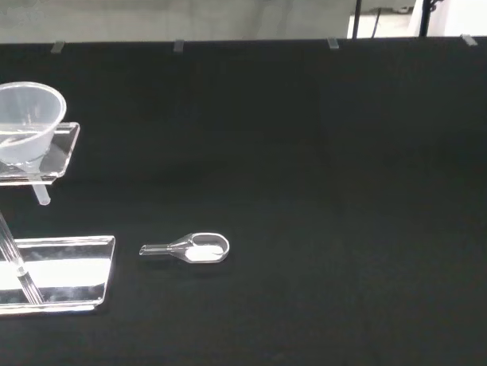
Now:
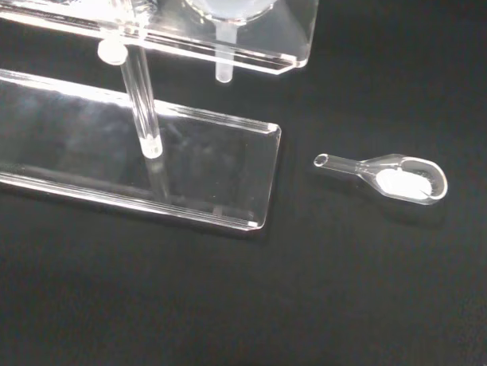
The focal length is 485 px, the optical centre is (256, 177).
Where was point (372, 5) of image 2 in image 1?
[178, 151]
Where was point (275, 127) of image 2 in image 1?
[111, 237]
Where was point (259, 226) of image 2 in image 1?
[100, 302]
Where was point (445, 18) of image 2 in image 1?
[228, 148]
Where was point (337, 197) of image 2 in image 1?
[158, 271]
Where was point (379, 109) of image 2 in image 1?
[186, 211]
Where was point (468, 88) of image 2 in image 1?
[245, 186]
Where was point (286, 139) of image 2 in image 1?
[120, 244]
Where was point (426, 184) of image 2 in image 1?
[219, 249]
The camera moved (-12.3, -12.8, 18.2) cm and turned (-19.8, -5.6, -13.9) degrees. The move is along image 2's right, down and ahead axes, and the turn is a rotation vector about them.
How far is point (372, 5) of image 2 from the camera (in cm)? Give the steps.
Same point in image 1: (178, 151)
Lens distortion: small
Without the rotation = (178, 151) rotated by (19.8, 5.6, 13.9) degrees = (252, -39)
Shift in x = 252 - 372 = -120 px
Pixels from centre = 252 - 256 = -4 px
Depth = (focal length × move right - pixels from centre × move ahead) / shift = (485 × (-12.3) - (-4) × 18.2) / (-120) = (-5965.5 - (-72.8)) / (-120) = -5892.7 / (-120) = 49.1 cm
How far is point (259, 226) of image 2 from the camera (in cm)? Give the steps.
Same point in image 1: (100, 302)
Lens distortion: small
Without the rotation = (100, 302) rotated by (19.8, 5.6, 13.9) degrees = (149, 98)
Shift in y = 98 - 226 = -128 px
Pixels from centre = 98 - 177 = -79 px
Depth = (focal length × move down - pixels from centre × move ahead) / shift = (485 × (-12.8) - (-79) × 18.2) / (-128) = (-6208 - (-1437.8)) / (-128) = -4770.2 / (-128) = 37.3 cm
